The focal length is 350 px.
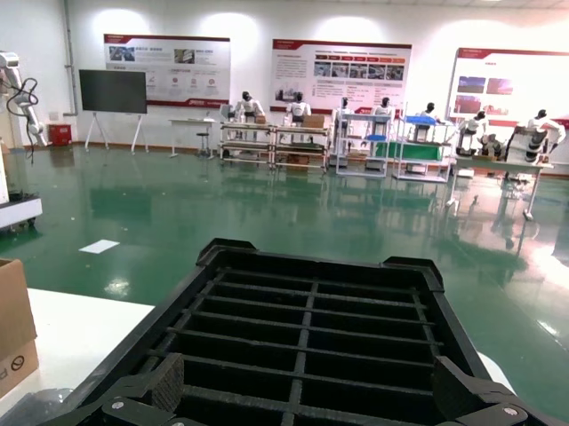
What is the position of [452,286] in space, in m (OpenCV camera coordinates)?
(1.109, 0.476, 2.320)

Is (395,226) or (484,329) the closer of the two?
(484,329)

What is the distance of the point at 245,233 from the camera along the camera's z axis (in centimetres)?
302.1

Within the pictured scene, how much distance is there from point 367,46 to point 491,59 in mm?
1878

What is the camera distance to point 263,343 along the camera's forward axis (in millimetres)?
367

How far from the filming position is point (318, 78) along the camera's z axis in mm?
5808

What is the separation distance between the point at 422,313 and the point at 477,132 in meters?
5.182

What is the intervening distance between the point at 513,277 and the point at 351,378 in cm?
267.6

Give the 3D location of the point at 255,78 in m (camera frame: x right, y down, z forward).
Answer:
(-0.522, -2.325, 5.897)

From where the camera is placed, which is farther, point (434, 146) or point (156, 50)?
point (156, 50)

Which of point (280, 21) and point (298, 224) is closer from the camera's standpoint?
point (298, 224)

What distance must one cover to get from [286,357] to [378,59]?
6076mm

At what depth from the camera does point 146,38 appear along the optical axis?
5.806m

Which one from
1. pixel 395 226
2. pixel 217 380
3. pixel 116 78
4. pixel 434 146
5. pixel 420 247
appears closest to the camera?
pixel 217 380

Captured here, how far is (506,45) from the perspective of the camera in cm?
530.5

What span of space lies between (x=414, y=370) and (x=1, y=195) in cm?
302.1

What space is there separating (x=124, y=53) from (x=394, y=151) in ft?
15.687

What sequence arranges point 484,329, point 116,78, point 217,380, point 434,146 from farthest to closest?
point 116,78, point 434,146, point 484,329, point 217,380

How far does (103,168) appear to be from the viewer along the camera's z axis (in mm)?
5041

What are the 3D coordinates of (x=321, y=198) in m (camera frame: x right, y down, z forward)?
(0.424, -0.206, 4.233)

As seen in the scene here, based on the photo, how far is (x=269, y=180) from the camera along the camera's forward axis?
4.966 meters

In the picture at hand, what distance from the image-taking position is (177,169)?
5.295 metres

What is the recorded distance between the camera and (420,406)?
304mm
